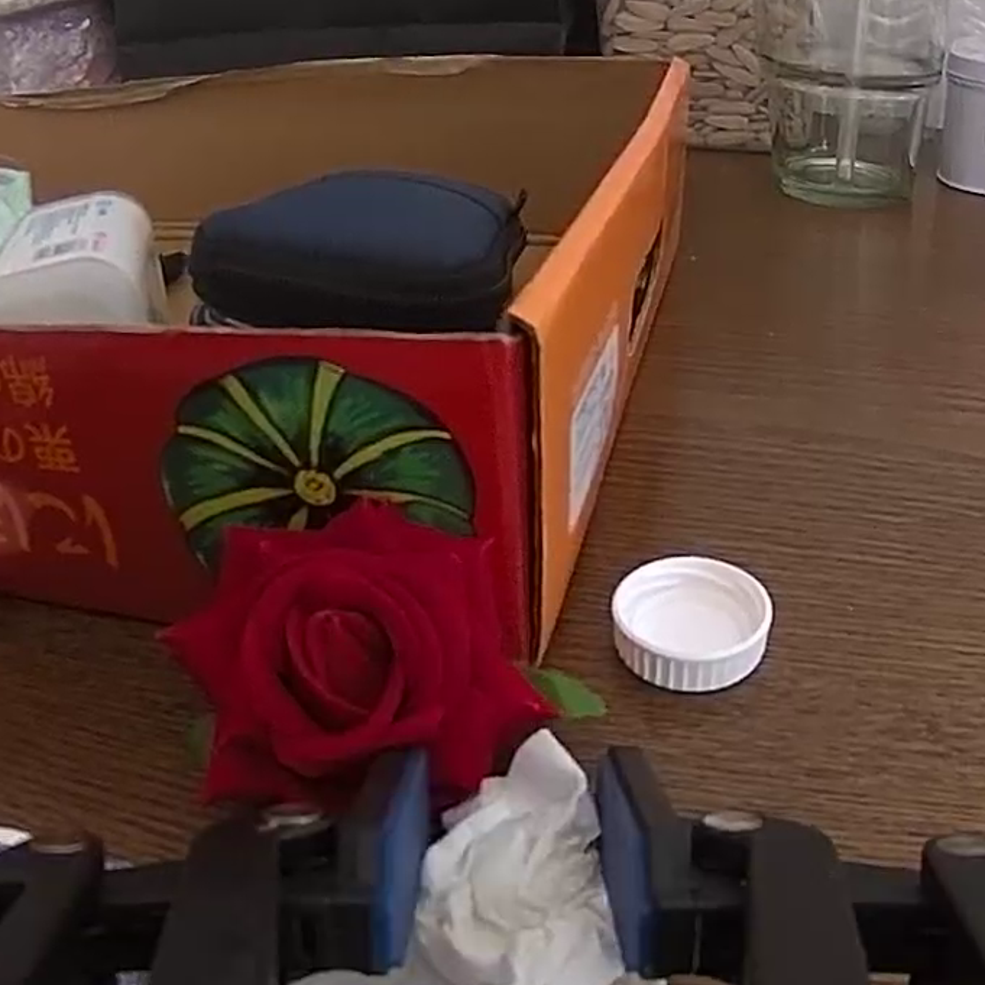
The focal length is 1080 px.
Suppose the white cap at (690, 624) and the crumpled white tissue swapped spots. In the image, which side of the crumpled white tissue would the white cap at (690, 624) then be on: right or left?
Left
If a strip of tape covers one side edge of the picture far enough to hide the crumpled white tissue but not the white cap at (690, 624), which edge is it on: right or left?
Left
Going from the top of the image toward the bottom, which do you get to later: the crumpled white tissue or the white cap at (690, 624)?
The crumpled white tissue
